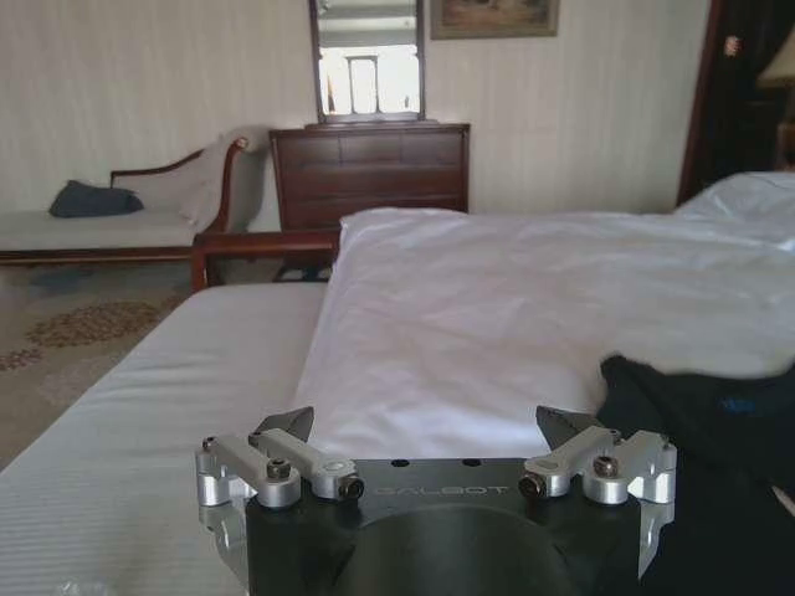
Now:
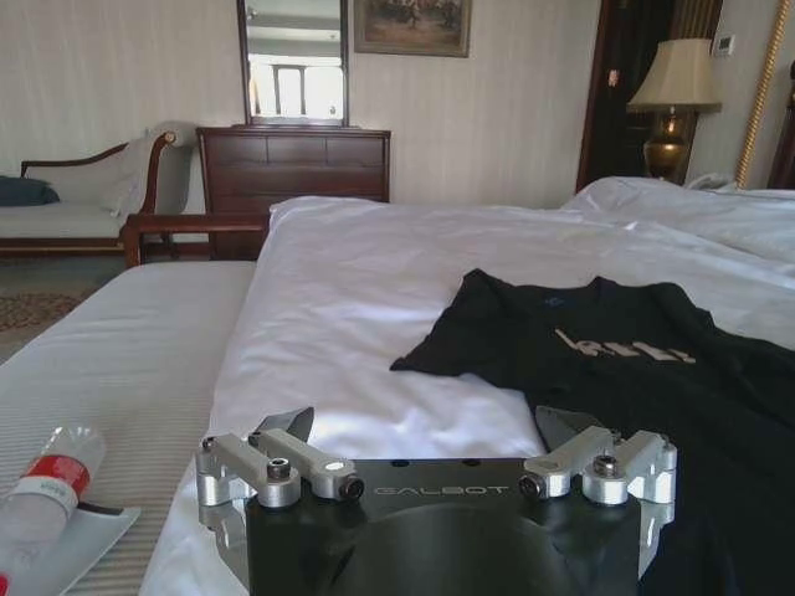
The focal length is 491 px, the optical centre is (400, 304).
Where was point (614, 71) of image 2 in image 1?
[733, 37]
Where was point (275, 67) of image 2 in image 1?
[347, 59]
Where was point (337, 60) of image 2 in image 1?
[412, 48]
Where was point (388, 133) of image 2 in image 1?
[467, 126]
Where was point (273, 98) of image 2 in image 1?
[347, 93]
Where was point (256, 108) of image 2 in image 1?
[329, 105]
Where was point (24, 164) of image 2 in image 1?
[112, 174]
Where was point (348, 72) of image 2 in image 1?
[424, 61]
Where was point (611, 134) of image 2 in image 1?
[727, 113]
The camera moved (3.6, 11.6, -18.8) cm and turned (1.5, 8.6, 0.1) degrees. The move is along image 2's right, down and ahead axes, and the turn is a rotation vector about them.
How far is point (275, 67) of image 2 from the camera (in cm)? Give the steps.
Same point in image 1: (347, 59)
Lens distortion: small
Without the rotation = (347, 59) rotated by (-1.5, -8.6, -0.1) degrees = (271, 68)
Parallax in x = 271 - 275 = -4 px, too small to triangulate
Estimated depth ≈ 321.0 cm
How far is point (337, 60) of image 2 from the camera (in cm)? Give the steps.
Same point in image 1: (412, 48)
Lens distortion: small
Without the rotation = (412, 48) rotated by (-1.5, -8.6, -0.1) degrees = (338, 62)
Parallax in y = 62 - 60 = 2 px, too small to triangulate
Estimated depth ≈ 326.0 cm
